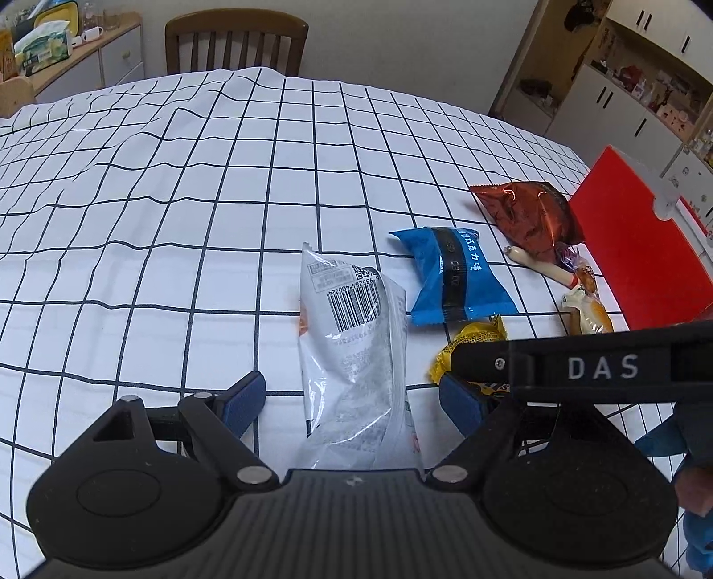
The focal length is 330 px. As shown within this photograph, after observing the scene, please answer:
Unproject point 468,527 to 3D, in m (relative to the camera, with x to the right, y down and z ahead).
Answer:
(0.020, 0.039, 0.044)

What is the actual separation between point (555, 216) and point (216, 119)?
33.2 centimetres

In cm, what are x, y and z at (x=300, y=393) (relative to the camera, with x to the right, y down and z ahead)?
(-2.6, 4.8, 16.2)

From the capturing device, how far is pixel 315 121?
0.319m

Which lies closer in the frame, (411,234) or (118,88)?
(411,234)

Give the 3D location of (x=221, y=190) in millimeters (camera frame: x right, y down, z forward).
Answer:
(-100, -81, 231)

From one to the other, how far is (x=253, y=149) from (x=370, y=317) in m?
0.209

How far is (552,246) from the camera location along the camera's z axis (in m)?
0.218

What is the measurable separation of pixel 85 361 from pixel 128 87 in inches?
16.09

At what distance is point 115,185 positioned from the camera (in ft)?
0.693

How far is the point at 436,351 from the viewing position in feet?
0.628

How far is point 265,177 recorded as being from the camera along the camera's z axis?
24.9cm

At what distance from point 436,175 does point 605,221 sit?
19.8cm

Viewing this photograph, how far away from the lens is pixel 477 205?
29.2cm

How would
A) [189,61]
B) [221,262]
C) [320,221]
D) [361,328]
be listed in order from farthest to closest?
[189,61], [320,221], [221,262], [361,328]

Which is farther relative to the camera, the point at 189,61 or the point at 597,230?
the point at 189,61

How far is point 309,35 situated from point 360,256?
0.979m

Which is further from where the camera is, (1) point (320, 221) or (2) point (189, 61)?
(2) point (189, 61)

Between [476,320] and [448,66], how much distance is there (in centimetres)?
115.1

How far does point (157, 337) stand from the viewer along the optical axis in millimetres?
158

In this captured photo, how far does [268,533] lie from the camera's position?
0.044m

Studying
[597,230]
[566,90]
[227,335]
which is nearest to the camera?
[227,335]

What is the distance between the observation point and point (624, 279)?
0.854 feet
